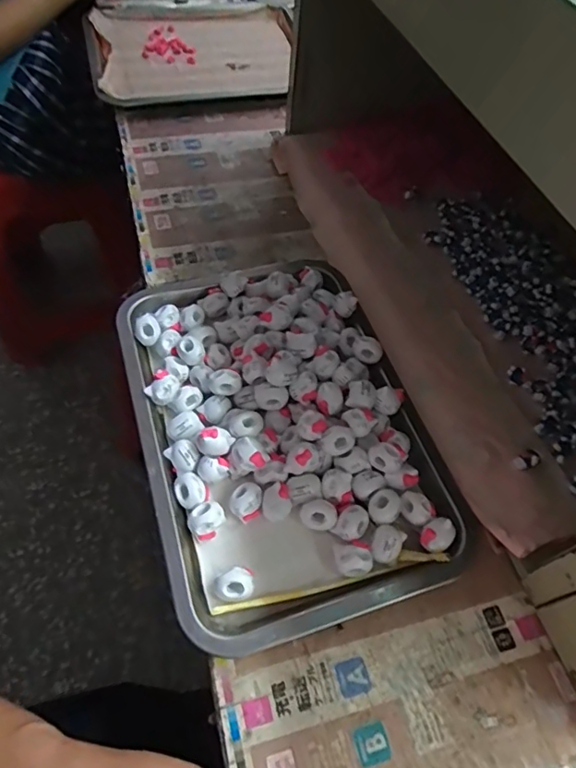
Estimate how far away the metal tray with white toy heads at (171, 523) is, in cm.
41.6
